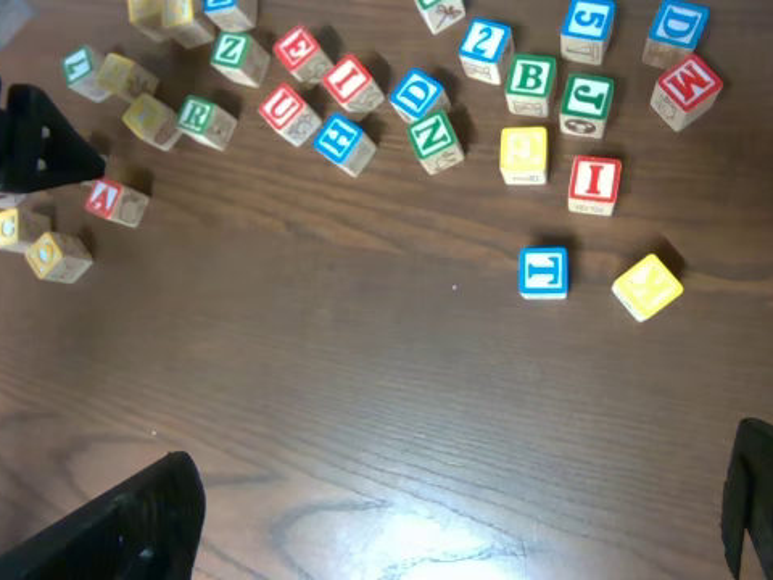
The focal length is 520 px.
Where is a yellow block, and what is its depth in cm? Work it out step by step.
Position in the image: (525, 139)
Edges: (501, 149), (546, 149)
Apparent span = 546 - 501 = 45 px
Real span: about 3.0 cm
Depth = focal length * real span / apparent span = 520 * 3.0 / 45 = 34.7 cm
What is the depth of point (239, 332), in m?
0.414
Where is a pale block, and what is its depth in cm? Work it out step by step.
Position in the image: (21, 226)
Edges: (20, 210), (20, 252)
Apparent span = 252 - 210 = 42 px
Real span: about 3.6 cm
Depth = focal length * real span / apparent span = 520 * 3.6 / 42 = 44.6 cm
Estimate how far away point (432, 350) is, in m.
0.376
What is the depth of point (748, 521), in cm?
9.0
